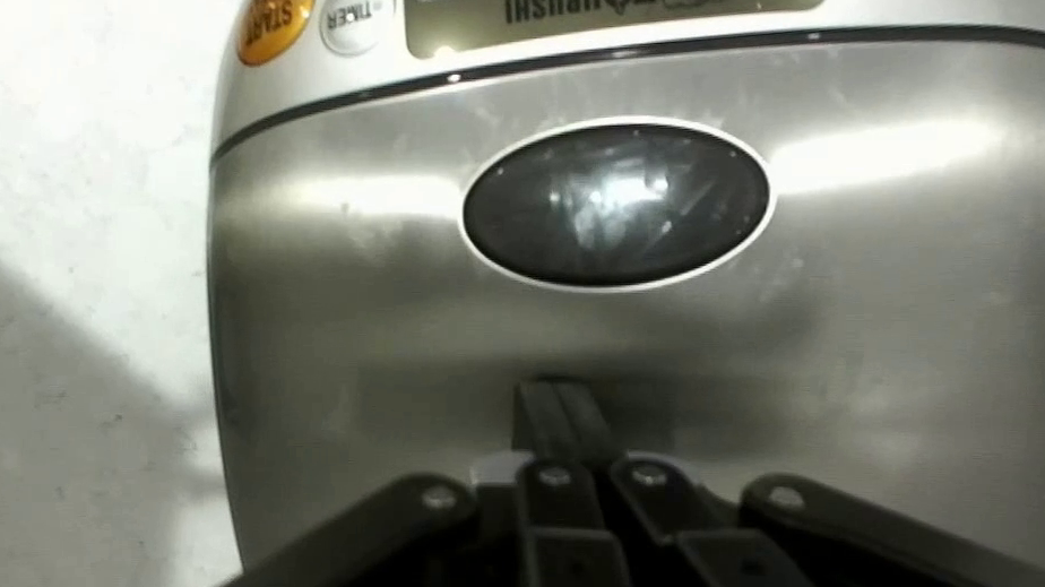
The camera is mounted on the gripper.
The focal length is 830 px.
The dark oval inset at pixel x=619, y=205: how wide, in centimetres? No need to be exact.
Something like 3 cm.
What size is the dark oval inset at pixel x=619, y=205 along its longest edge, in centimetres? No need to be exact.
Maybe 6 cm.
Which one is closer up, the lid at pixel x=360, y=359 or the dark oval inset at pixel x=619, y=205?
The dark oval inset is closer.
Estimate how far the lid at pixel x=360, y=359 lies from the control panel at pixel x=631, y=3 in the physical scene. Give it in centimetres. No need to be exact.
About 9 cm apart.
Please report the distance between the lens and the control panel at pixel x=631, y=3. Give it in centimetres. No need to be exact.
17 cm from the camera.
